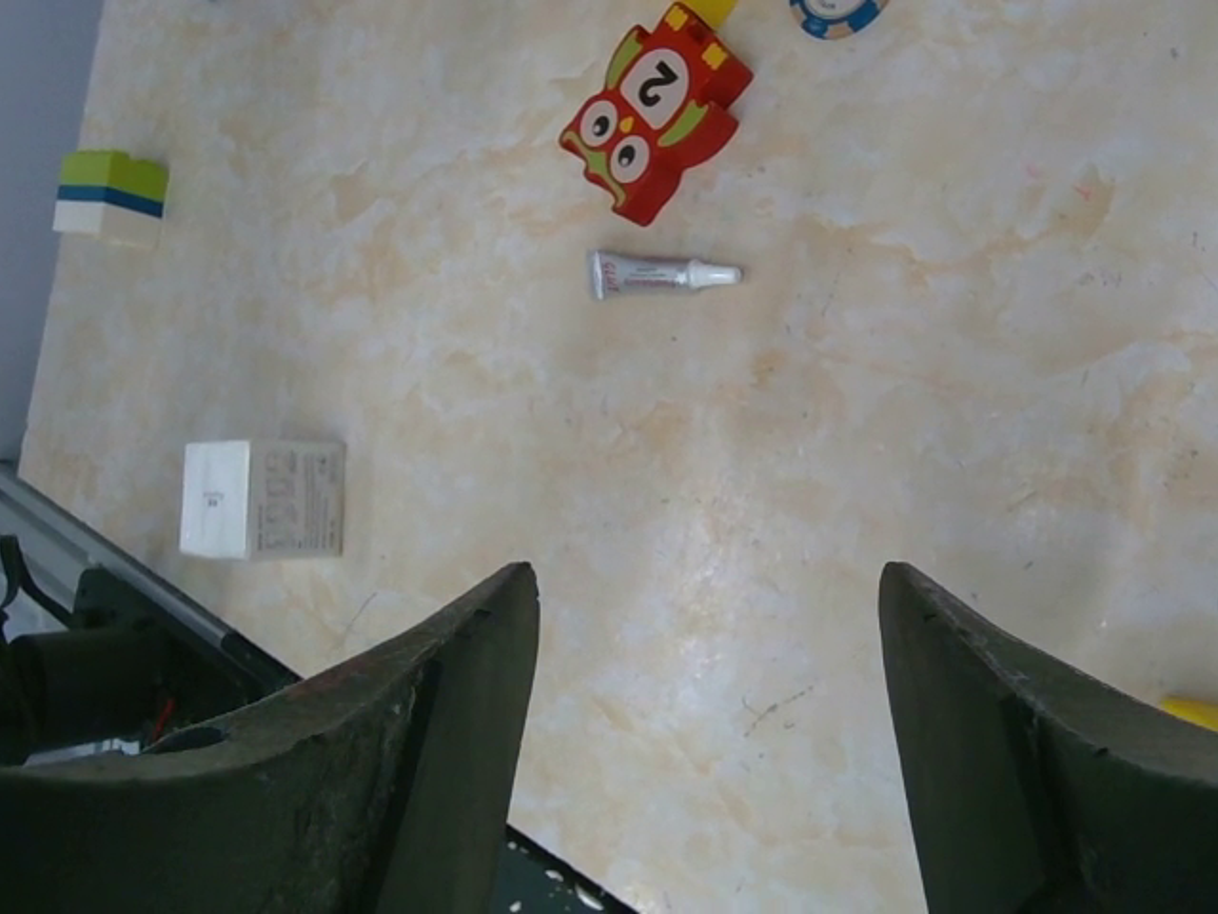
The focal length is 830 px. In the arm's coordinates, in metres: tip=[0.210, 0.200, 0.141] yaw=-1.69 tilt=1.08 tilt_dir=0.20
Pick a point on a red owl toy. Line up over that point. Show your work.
Red owl toy: pixel (655, 124)
Where the gripper would land: (925, 571)
Offset right in the image ≈ -0.088 m
Offset up in the image ≈ 0.161 m
Image right, in the arm's axes = (cos(yaw), sin(yaw)) = (cos(-1.69), sin(-1.69)) = (-0.119, -0.993)
Image up, in the arm's axes = (-sin(yaw), cos(yaw)) = (0.993, -0.119)
Move = offset right * image right + offset up * image up = -0.088 * (-0.119, -0.993) + 0.161 * (0.993, -0.119) = (0.170, 0.068) m
New position = tip + move = (0.210, 0.200) + (0.170, 0.068) = (0.380, 0.268) m
Length of the move = sqrt(0.170^2 + 0.068^2) = 0.183 m
Lined up to begin with (within 0.02 m)? 0.183 >= 0.02, so no
